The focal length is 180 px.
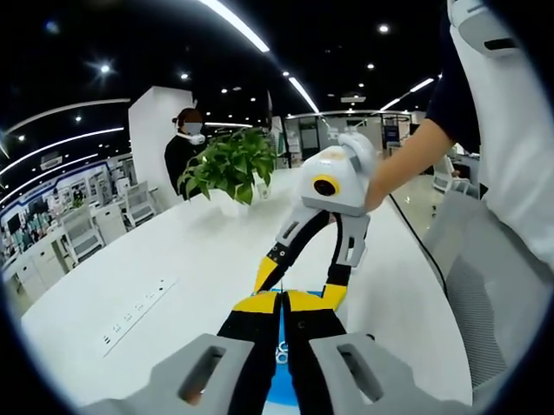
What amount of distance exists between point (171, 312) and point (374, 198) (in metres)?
0.406

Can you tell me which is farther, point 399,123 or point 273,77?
point 399,123

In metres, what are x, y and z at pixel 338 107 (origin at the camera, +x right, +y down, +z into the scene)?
(1.898, -3.097, 4.850)

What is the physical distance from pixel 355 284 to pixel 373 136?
230.17 inches

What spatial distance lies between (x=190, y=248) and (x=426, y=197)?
12.664 feet

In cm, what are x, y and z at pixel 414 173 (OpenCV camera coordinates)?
(20.6, -5.1, 21.6)

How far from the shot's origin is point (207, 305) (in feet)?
0.970

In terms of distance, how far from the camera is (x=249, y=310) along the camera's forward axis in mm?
83

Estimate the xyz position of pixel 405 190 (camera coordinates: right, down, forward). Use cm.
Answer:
(278.8, -38.0, 326.4)

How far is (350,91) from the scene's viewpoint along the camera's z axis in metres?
4.413

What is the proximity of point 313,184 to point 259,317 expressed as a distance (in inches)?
5.48

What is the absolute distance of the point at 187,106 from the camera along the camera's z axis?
2962 mm

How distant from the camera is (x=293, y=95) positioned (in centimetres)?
462.0

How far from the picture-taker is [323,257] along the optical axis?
0.402m

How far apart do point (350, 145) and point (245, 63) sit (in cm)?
380.5

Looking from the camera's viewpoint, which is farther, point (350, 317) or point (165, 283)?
point (165, 283)

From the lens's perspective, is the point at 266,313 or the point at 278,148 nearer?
the point at 266,313

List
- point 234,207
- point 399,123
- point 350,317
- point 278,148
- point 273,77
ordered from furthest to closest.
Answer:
1. point 399,123
2. point 273,77
3. point 278,148
4. point 234,207
5. point 350,317

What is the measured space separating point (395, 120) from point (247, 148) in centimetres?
598.2

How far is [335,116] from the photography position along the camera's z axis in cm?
495.3

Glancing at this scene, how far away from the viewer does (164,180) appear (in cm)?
259.9

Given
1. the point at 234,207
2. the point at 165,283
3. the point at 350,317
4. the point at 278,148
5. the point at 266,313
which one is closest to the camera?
the point at 266,313

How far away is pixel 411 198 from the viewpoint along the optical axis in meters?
2.801
